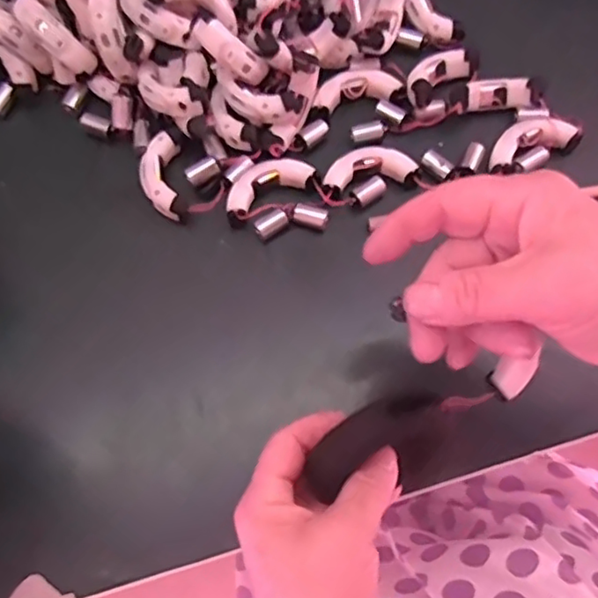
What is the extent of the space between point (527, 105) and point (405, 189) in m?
0.092

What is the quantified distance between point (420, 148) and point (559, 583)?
11.05 inches

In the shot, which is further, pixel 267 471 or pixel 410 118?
pixel 410 118

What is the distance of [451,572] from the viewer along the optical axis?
1.305 feet

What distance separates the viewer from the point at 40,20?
38.1 cm

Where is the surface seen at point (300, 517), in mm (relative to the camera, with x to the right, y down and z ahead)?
(1, 92, 253)

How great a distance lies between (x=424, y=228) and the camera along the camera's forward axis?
0.847 feet

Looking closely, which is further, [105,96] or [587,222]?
[105,96]

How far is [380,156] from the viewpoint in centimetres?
37.9

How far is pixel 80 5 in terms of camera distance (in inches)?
15.09

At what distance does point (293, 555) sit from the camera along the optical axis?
0.238m

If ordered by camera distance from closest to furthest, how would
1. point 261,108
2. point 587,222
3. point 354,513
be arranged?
point 587,222, point 354,513, point 261,108

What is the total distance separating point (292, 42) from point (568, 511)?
37.4 centimetres

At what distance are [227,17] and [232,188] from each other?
99 mm

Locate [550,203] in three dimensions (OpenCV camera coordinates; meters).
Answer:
(0.093, -0.035, 0.232)

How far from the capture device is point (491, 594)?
370 millimetres

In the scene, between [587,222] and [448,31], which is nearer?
[587,222]

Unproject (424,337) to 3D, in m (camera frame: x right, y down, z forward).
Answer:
(0.051, 0.016, 0.248)

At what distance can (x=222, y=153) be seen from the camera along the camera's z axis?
15.36 inches

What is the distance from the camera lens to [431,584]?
15.56 inches

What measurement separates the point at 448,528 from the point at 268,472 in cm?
31.7

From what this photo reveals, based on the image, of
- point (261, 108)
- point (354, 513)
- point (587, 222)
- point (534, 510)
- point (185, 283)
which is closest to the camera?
point (587, 222)

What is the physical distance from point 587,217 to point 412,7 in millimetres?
246
